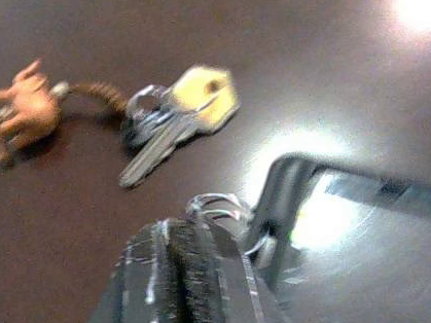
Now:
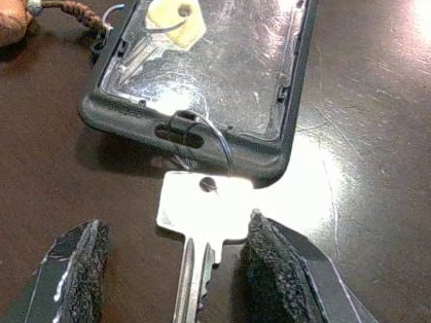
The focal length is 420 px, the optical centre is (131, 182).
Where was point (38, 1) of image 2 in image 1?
[64, 87]
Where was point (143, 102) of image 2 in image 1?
moved
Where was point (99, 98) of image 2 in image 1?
moved
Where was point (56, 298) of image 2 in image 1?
on the gripper
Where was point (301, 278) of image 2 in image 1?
on the gripper
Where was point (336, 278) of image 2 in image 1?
on the gripper
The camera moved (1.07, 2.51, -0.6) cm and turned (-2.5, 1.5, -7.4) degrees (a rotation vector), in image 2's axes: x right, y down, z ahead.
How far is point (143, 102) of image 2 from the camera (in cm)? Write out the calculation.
Match in image 1: it moved, so can't triangulate
Depth by eye: about 12.9 cm
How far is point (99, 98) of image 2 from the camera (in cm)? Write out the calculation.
Match in image 1: it moved, so can't triangulate
Depth by eye: about 12.8 cm
